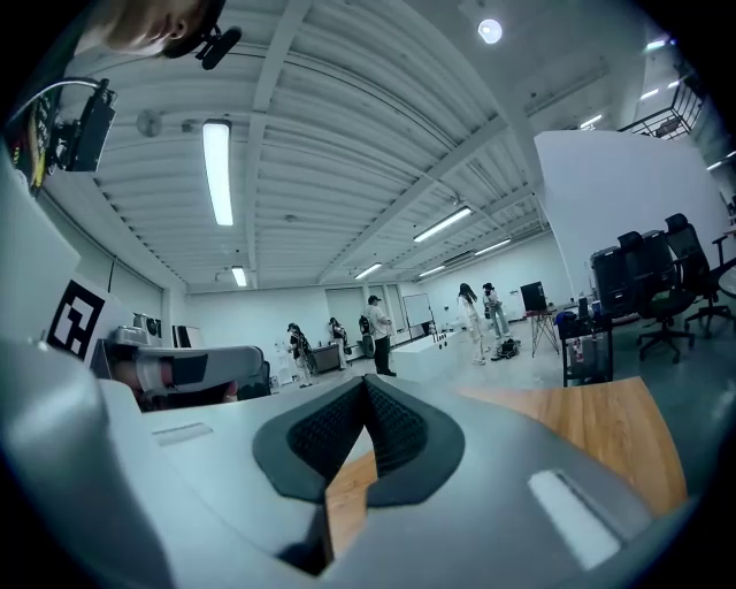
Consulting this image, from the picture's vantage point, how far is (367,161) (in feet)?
5.344

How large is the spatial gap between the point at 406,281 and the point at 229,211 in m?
5.544

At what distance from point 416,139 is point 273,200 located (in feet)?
5.901

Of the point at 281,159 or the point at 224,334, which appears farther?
the point at 224,334

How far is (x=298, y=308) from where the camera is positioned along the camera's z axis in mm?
5039

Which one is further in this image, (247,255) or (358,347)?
(358,347)

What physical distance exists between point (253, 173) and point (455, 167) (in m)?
2.098

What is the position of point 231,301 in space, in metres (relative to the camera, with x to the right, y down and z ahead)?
(-3.757, 0.273, 4.078)

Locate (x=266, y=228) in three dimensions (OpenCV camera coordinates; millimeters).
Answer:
(-1566, -986, 2371)

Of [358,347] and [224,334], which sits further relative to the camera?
[358,347]

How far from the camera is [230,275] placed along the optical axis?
140.54 inches

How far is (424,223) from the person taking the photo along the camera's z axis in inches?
130.87

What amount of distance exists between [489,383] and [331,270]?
4108 mm

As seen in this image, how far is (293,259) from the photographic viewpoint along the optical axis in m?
3.759

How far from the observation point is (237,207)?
175.3cm

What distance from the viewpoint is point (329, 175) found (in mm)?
1710

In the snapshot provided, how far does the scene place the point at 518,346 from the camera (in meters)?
2.912
